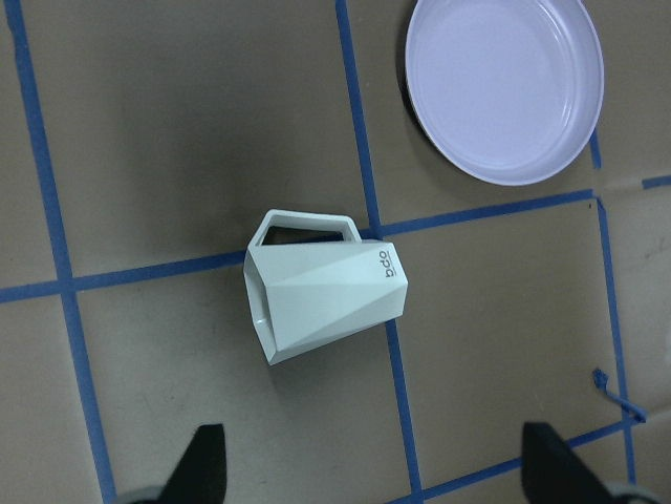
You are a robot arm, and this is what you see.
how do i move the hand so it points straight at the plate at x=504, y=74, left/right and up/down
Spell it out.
Fourteen centimetres right, then nineteen centimetres up.

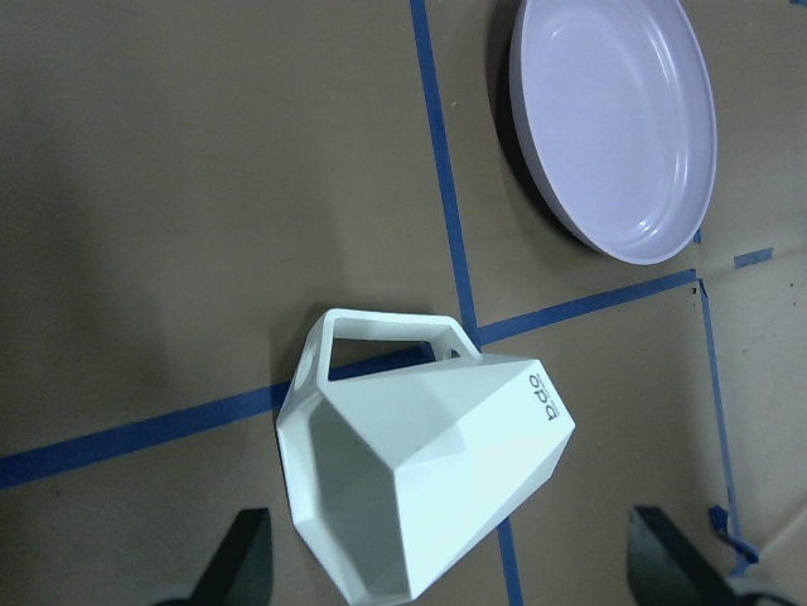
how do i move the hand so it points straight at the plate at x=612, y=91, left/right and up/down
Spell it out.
Twelve centimetres right, then seventeen centimetres up.

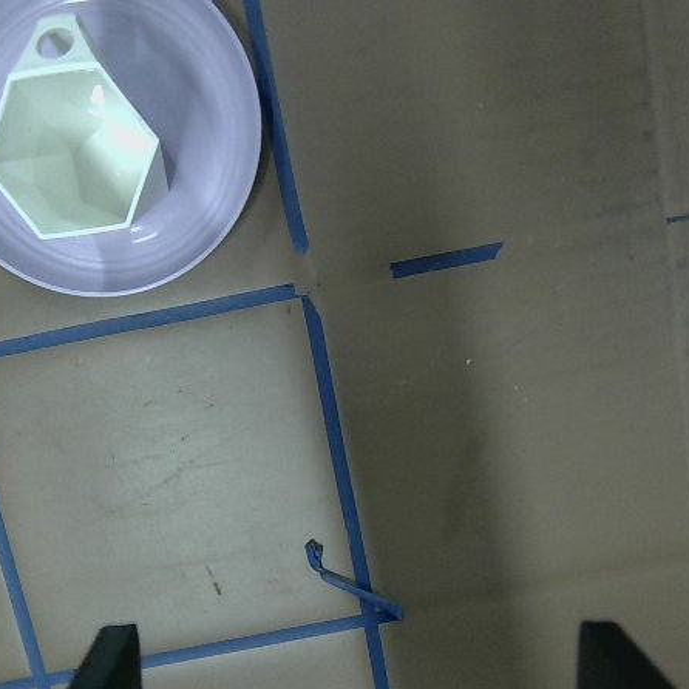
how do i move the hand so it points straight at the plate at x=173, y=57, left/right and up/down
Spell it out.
Nine centimetres left, then twenty-two centimetres up.

